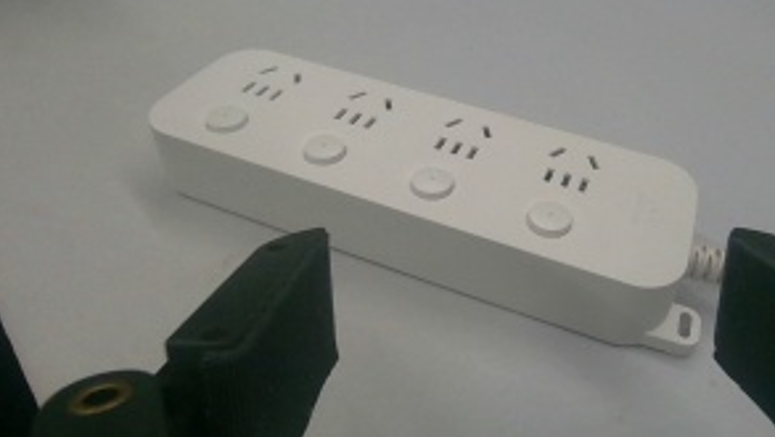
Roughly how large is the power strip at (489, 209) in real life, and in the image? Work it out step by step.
True span ≈ 19.7 cm
Opposite edges: (150, 114), (685, 264)
Apparent span = √((685 - 150)² + (264 - 114)²) = 556 px
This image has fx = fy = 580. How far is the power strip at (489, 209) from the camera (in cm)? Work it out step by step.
Depth = focal length × true span / apparent span = 580 × 19.7 / 556 = 20.6 cm
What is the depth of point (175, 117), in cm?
21.4
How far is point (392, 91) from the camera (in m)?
0.236
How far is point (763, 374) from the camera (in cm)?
8.7
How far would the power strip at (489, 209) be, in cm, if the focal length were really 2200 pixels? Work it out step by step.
Depth = focal length × true span / apparent span = 2200 × 19.7 / 556 = 77.9 cm
